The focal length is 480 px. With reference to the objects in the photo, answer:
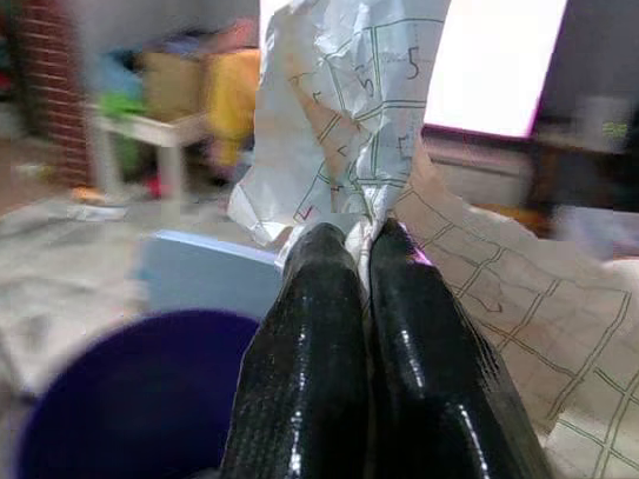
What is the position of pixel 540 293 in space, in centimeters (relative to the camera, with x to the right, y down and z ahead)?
(5.5, 1.3, 12.1)

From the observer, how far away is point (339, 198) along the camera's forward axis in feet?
0.35

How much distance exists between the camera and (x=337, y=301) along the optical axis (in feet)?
0.21

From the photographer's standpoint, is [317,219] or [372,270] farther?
[317,219]

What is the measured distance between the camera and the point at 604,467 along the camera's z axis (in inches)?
3.77

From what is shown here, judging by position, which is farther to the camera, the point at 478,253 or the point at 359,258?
the point at 478,253

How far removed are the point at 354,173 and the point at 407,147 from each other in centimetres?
1.4

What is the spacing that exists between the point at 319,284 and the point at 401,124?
0.04 m

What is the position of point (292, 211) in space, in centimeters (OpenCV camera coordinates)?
(-0.7, -0.7, 12.5)

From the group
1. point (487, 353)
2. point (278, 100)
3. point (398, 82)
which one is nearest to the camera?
point (487, 353)

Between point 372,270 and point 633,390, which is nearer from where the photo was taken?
point 372,270

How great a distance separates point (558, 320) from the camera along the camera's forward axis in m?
0.12

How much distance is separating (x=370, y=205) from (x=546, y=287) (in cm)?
5.8

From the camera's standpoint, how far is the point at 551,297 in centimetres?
12.1

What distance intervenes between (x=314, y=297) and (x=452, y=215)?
0.08 metres

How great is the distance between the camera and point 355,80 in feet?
0.34

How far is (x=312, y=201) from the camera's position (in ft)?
0.39

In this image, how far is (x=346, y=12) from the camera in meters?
0.10

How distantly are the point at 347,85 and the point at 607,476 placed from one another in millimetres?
95

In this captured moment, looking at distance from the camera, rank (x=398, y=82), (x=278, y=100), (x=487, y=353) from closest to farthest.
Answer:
(x=487, y=353), (x=398, y=82), (x=278, y=100)

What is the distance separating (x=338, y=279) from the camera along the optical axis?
0.07m

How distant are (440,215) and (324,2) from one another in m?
0.06

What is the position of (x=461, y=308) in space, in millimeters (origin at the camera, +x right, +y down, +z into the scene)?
(19, 10, 67)
